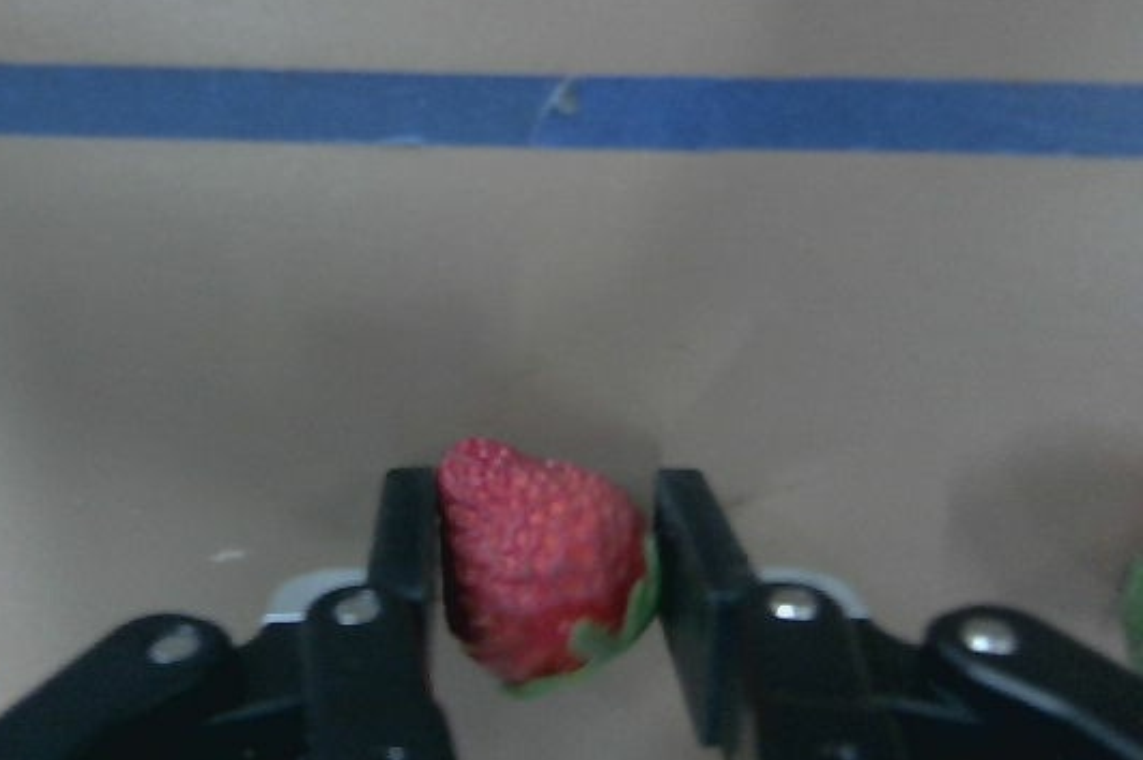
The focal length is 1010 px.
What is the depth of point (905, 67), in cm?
13.2
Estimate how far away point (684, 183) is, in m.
0.138
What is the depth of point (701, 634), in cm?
12.5
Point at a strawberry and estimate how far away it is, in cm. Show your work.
Pixel: (548, 552)
Endpoints: (542, 459), (557, 680)
Size in pixels = √((557 − 542)² + (680 − 459)²) = 222 px
Physical size ≈ 3.0 cm
Depth = focal length × physical size ÷ size in pixels = 1010 × 3.0 ÷ 222 = 13.6 cm
